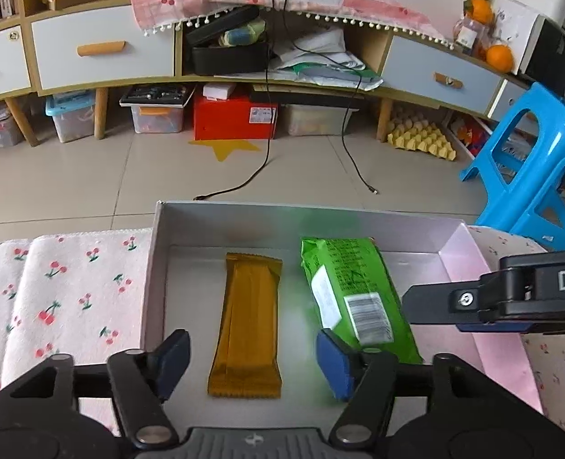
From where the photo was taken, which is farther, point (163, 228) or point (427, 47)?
point (427, 47)

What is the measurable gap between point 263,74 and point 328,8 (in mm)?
244

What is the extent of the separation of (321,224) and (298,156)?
712mm

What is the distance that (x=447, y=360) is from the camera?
0.088 metres

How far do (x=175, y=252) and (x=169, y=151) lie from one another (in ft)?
2.286

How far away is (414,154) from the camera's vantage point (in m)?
1.071

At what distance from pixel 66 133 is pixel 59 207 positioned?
28.9 centimetres

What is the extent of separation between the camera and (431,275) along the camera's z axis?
27.6cm

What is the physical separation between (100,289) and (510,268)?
230 mm

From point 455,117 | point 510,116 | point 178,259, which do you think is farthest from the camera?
point 455,117

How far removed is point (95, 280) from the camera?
20.8 centimetres

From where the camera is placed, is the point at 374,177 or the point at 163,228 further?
the point at 374,177

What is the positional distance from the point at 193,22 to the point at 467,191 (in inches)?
37.53

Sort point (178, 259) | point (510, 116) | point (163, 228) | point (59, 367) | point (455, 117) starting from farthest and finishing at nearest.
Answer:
point (455, 117) → point (510, 116) → point (178, 259) → point (163, 228) → point (59, 367)

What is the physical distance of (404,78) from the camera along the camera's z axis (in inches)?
34.10

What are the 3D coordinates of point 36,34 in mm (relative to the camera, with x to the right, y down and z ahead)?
(-565, -488, 541)

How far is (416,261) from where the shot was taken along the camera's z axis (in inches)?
11.09

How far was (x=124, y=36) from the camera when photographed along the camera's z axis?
2.079 feet

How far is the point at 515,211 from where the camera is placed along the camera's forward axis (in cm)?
76.0

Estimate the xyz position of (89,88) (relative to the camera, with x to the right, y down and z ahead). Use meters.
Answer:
(-0.479, -0.373, 0.704)

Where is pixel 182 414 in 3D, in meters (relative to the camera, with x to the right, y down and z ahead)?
(-0.055, 0.103, 0.162)

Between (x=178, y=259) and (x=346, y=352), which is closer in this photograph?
(x=346, y=352)

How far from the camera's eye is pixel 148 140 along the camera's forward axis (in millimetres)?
870
